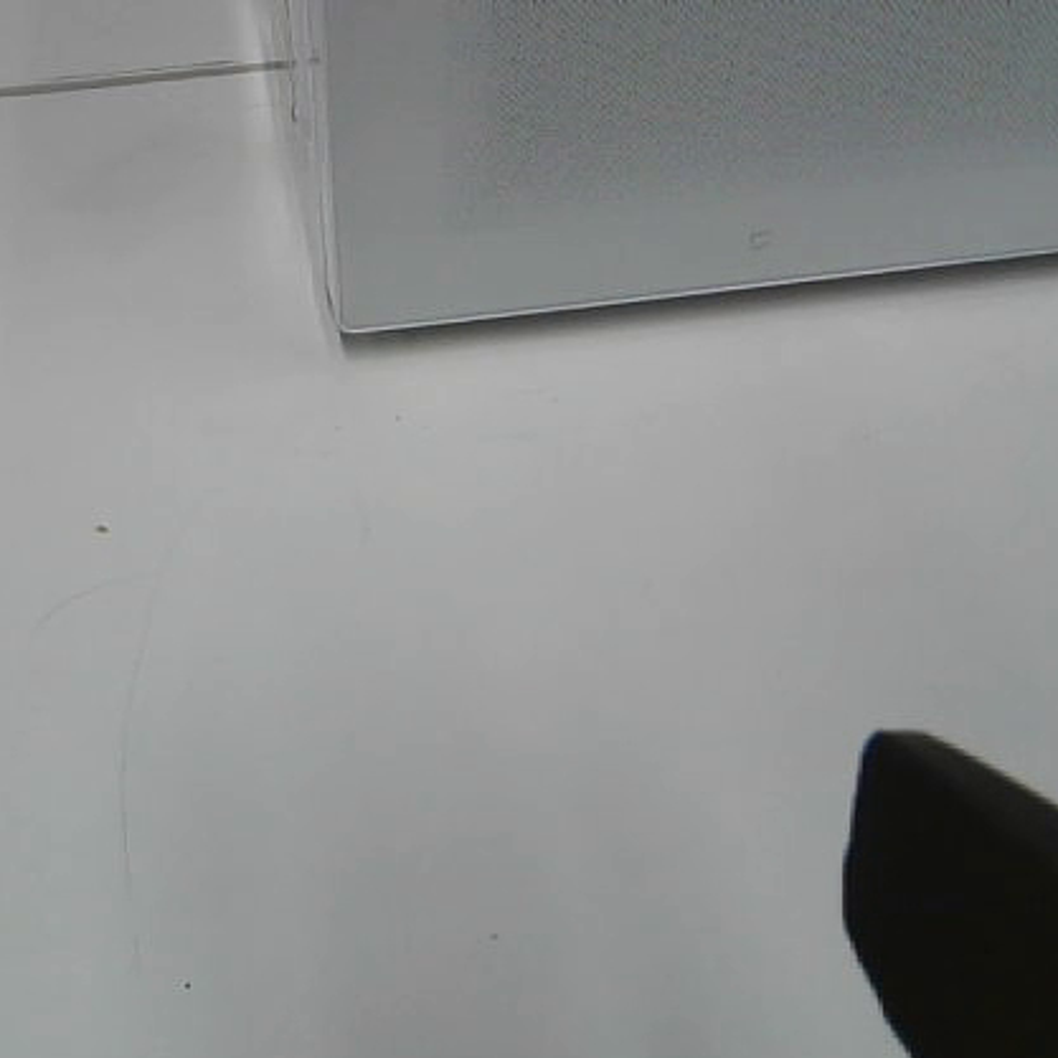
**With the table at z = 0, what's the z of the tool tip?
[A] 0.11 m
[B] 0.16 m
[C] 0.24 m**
C

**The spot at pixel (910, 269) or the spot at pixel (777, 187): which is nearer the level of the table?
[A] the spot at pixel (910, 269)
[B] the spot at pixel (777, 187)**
A

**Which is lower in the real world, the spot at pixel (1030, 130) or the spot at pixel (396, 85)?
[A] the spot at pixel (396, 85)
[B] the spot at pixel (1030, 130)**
B

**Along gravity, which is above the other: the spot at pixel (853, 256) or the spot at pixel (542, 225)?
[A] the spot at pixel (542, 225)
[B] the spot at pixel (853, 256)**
A

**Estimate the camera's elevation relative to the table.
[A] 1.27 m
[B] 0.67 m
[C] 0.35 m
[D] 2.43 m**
C

